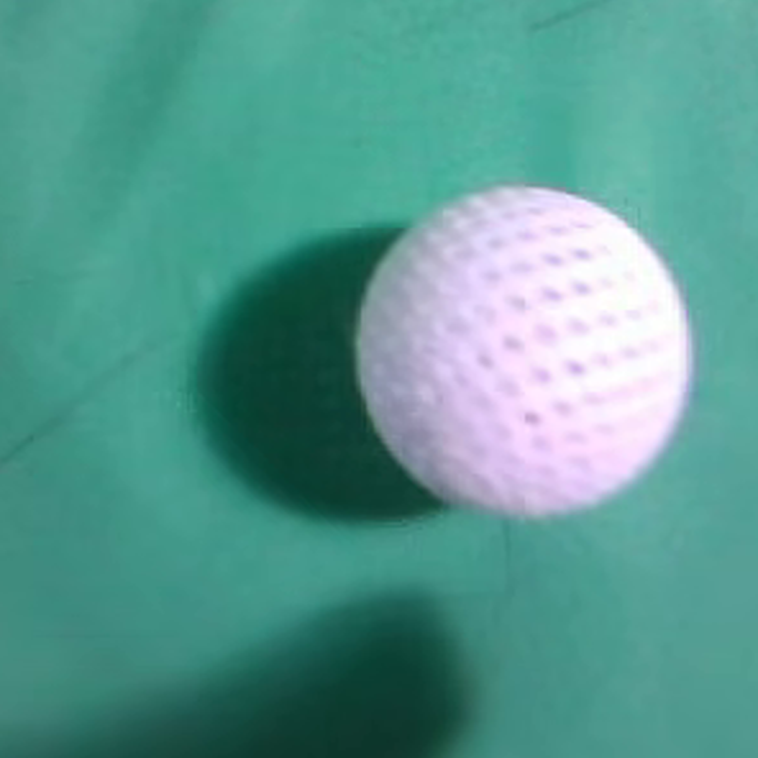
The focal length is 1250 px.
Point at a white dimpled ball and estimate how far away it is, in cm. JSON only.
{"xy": [523, 336], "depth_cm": 13.4}
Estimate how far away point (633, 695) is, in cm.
17.7
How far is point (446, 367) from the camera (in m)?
0.137
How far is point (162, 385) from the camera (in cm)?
18.1
